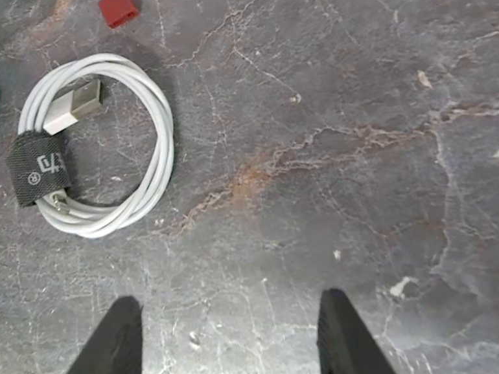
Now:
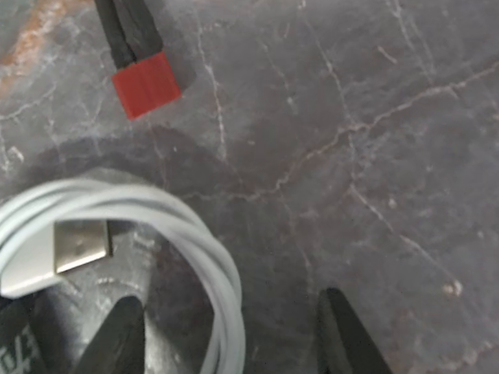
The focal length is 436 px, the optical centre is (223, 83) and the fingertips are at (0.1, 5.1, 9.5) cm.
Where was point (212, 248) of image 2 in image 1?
[151, 87]
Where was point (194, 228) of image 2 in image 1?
[140, 76]
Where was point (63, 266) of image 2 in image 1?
[76, 109]
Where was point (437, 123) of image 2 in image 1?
[280, 1]
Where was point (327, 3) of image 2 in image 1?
out of view
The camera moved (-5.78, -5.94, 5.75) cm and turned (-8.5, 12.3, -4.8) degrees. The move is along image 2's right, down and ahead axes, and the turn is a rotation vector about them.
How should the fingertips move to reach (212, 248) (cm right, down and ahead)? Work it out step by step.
In image 1: (151, 87)
Lens distortion: small
With the camera's turn undone = (151, 87) rotated by (8.5, -12.3, 4.8) degrees = (51, 9)
Shift in y = 9 - 248 = -239 px
Pixels from centre = 9 - 83 = -74 px
Depth = (focal length × move down - pixels from centre × move ahead) / shift = (436 × (-5.94) - (-74) × 5.75) / (-239) = (-2589.84 - (-425.5)) / (-239) = -2164.34 / (-239) = 9.1 cm
Right of the camera ≈ -0.2 cm
Down from the camera ≈ 3.2 cm
From the fingertips = (right, down, depth) - fingertips = (-0.2, 3.2, 9.1) - (0.1, 5.1, 9.5) = (-0.3, -1.9, -0.4) cm
Between the fingers? no
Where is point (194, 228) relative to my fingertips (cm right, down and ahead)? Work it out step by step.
In image 1: (140, 76)
Lens distortion: small
With the camera's turn undone = (140, 76) rotated by (8.5, -12.3, 4.8) degrees = (39, -4)
Shift in y = -4 - 228 = -232 px
Pixels from centre = -4 - 83 = -87 px
Depth = (focal length × move down - pixels from centre × move ahead) / shift = (436 × (-5.94) - (-87) × 5.75) / (-232) = (-2589.84 - (-500.25)) / (-232) = -2089.59 / (-232) = 9.0 cm
Right of the camera ≈ -0.6 cm
Down from the camera ≈ 2.8 cm
From the fingertips = (right, down, depth) - fingertips = (-0.6, 2.8, 9.0) - (0.1, 5.1, 9.5) = (-0.7, -2.3, -0.5) cm
Between the fingers? no
